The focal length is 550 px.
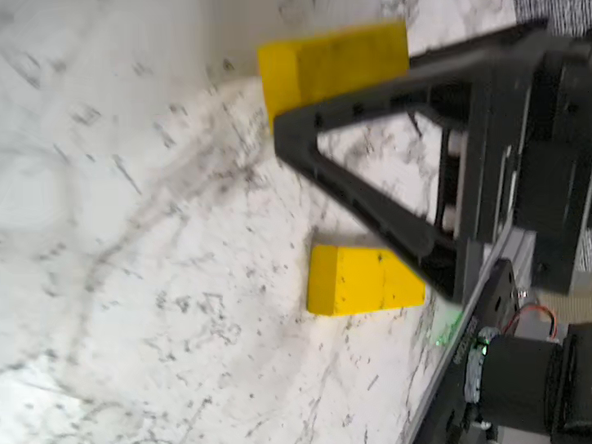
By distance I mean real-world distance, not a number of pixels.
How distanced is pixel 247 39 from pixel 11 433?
0.138 m

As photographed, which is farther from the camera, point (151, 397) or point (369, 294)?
point (369, 294)

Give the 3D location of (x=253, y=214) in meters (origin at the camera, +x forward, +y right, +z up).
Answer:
(0.223, -0.014, 0.003)

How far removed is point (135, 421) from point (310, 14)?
0.535 feet

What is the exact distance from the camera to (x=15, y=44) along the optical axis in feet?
0.512

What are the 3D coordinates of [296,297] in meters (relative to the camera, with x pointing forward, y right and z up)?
(0.247, 0.003, -0.031)

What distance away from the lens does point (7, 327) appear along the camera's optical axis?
6.27 inches

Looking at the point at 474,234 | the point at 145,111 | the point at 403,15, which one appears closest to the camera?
the point at 474,234

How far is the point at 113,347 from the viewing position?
0.182m

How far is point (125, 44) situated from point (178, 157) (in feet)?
0.119

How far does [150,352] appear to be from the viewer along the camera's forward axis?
0.192 metres

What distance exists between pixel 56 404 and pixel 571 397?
0.278 m

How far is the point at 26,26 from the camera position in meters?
0.158

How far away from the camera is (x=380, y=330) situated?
30.3 cm

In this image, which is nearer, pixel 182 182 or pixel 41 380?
pixel 41 380

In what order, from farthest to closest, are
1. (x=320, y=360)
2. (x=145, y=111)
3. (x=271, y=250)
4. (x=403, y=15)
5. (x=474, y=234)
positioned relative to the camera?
1. (x=403, y=15)
2. (x=320, y=360)
3. (x=271, y=250)
4. (x=145, y=111)
5. (x=474, y=234)

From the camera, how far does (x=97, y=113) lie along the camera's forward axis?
17.3cm

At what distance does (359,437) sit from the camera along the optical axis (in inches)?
11.47

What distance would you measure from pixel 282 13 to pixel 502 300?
0.286 meters

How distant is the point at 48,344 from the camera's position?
16.8cm

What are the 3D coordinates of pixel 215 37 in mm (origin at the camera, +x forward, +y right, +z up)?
(204, -25, 61)

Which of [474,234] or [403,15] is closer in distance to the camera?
[474,234]

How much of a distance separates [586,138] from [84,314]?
14.6 centimetres
